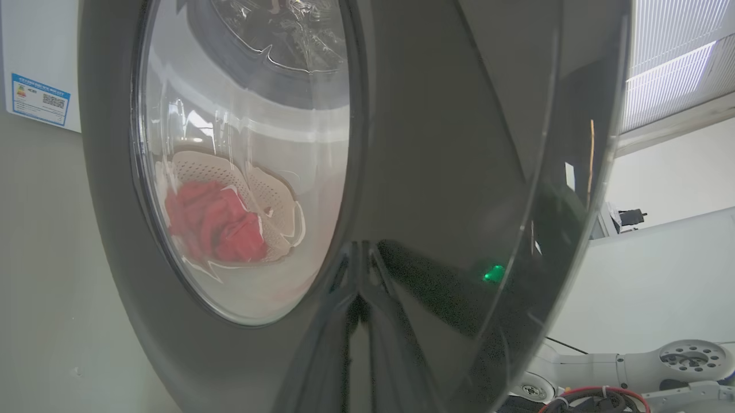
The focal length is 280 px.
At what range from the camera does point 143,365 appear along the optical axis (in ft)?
1.74

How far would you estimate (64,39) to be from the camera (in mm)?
338

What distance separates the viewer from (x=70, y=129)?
468 millimetres
